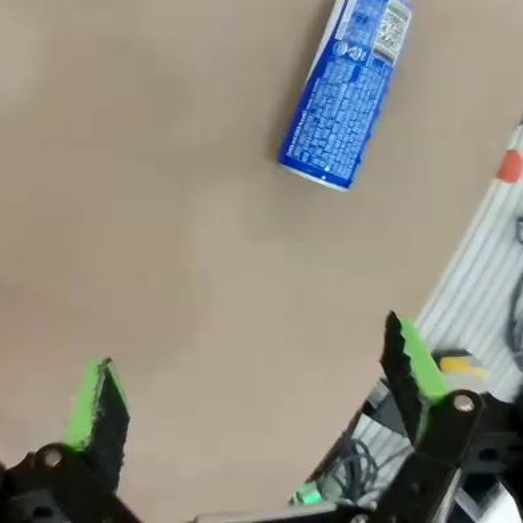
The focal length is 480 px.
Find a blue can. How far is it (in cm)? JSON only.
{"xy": [348, 83], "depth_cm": 27.8}
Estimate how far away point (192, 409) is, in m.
0.37
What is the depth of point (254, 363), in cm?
37.4
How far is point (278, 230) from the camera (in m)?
0.35
